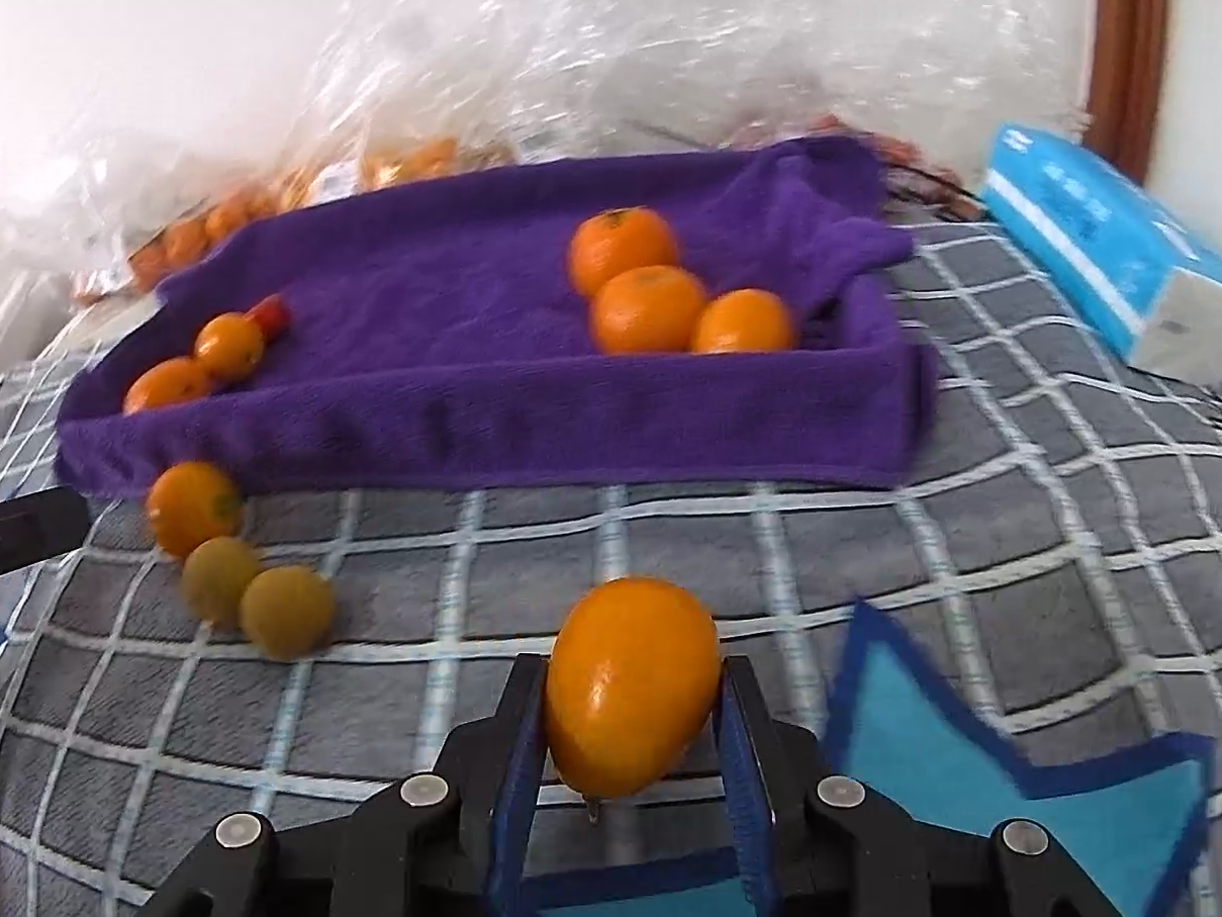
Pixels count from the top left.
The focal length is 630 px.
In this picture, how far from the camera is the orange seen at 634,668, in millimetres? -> Roughly 104 mm.
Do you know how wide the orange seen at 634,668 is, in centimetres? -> About 3.1 cm across.
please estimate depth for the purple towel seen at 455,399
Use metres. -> 0.165 m from the camera.
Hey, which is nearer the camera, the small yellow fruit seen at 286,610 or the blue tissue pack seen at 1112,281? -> It's the small yellow fruit.
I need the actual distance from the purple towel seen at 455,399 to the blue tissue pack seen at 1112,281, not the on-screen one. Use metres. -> Estimated: 0.266 m.
